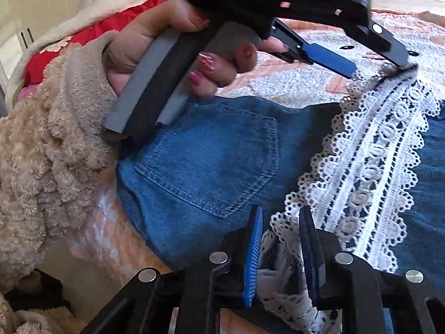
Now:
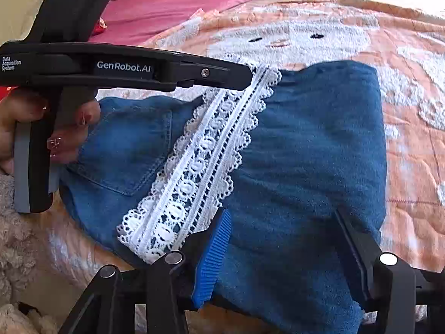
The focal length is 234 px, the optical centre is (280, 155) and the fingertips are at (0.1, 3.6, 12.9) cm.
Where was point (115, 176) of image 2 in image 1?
[201, 190]
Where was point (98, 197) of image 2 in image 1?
[177, 212]
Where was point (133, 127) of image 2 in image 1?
[224, 131]
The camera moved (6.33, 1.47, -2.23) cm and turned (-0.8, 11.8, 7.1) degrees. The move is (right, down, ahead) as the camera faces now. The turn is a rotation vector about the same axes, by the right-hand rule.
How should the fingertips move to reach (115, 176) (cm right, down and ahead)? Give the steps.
In image 1: (201, 190)
Lens distortion: too large to triangulate
Depth ≈ 18.4 cm
Right of the camera ≈ -15.8 cm
Down from the camera ≈ 2.1 cm
From the fingertips = (right, down, depth) − fingertips = (-15.8, 2.1, 18.4) − (0.1, 3.6, 12.9) = (-15.9, -1.5, 5.5) cm
Would closing now pinch that exact spot? no
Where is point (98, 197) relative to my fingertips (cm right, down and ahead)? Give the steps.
In image 1: (177, 212)
Lens distortion: too large to triangulate
Depth ≈ 16.8 cm
Right of the camera ≈ -17.0 cm
Down from the camera ≈ 3.9 cm
From the fingertips = (right, down, depth) − fingertips = (-17.0, 3.9, 16.8) − (0.1, 3.6, 12.9) = (-17.1, 0.3, 3.9) cm
Would closing now pinch that exact spot? no
